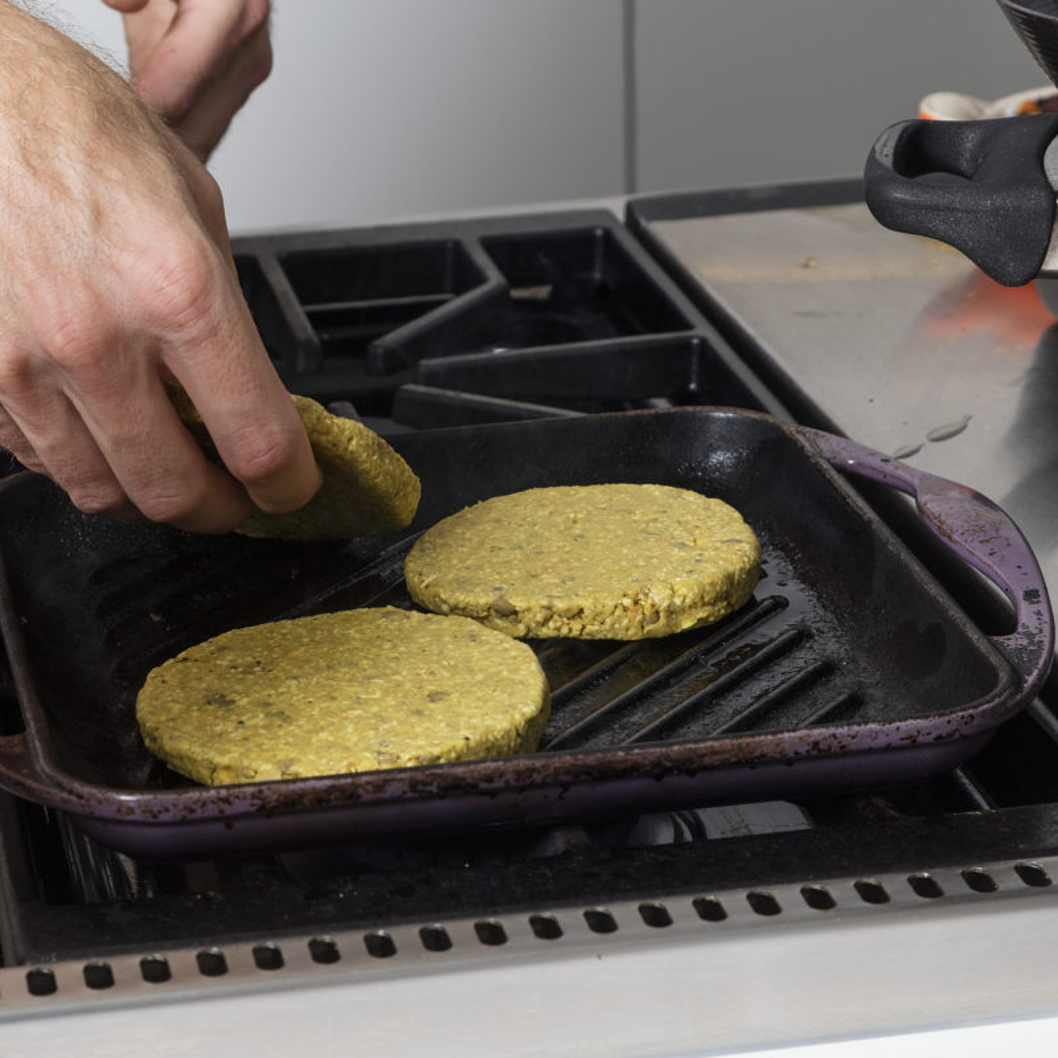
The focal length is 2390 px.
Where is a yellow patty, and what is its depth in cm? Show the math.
Pixel: (341, 697)
Edges: (135, 713), (545, 681)
Apparent size = √((545 - 135)² + (713 - 681)²) = 411 px
Real size ≈ 10.6 cm
Distance from the camera = focal length · real size / apparent size = 2390 · 10.6 / 411 = 61.6 cm
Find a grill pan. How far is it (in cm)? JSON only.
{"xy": [614, 709], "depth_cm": 63.7}
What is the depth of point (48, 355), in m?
0.61
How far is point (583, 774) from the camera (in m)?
0.55
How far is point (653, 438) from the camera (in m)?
0.76
